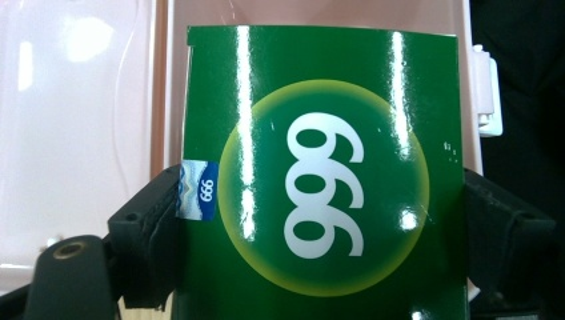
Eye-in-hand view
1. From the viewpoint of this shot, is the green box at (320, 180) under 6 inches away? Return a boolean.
True
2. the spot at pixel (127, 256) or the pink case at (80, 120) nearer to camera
The spot at pixel (127, 256)
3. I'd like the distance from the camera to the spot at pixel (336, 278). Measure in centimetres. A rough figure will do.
7 centimetres
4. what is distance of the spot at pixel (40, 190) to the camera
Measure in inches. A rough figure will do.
7 inches
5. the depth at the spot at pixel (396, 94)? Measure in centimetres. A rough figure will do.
7 centimetres
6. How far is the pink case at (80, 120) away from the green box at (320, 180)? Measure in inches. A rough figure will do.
7 inches
